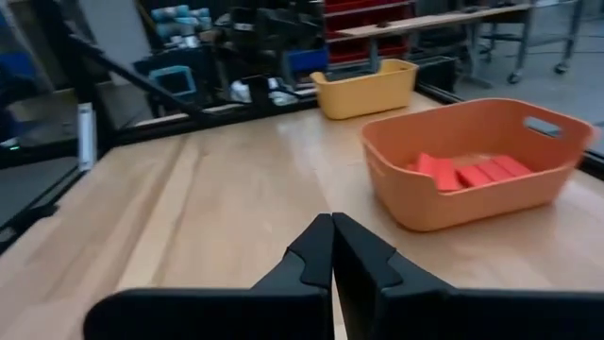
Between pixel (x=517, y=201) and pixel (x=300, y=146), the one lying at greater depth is pixel (x=300, y=146).
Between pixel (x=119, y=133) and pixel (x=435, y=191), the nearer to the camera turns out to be pixel (x=435, y=191).
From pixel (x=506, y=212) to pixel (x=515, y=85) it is 350 cm.
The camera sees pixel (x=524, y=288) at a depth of 24 cm.
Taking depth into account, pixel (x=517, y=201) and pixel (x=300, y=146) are 33 cm apart.
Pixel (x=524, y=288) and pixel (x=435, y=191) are 10 cm apart.
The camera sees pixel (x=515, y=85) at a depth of 307 cm.
